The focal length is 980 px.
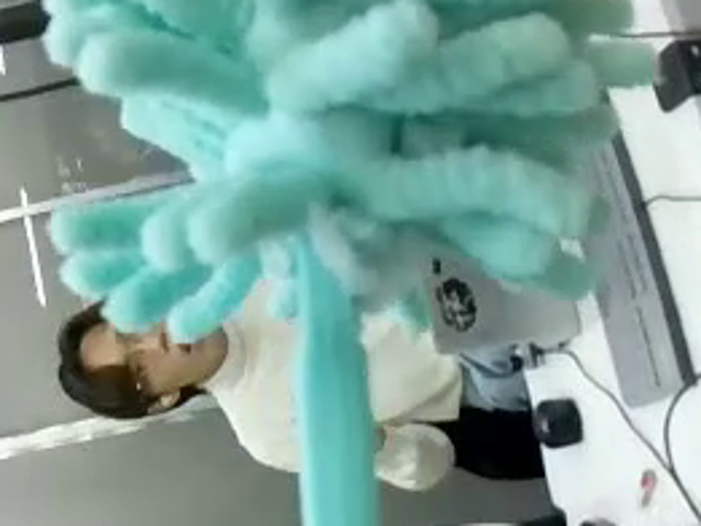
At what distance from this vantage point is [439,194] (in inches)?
4.58

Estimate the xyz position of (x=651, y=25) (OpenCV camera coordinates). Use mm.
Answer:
(243, -193, 748)

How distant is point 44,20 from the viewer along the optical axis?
0.424 meters

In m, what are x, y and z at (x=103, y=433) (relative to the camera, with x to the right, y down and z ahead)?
(-0.619, 0.424, 2.366)

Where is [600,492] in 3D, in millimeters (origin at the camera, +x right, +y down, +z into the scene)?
(291, 255, 1074)

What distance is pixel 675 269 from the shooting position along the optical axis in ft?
2.632

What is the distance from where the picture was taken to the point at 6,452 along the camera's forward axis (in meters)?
2.314

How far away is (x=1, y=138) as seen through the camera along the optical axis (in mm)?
2463

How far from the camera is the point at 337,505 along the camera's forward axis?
0.398 ft

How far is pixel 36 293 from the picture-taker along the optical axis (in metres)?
2.400

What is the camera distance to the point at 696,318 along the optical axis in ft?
2.561

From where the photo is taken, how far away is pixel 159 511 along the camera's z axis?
2355 mm
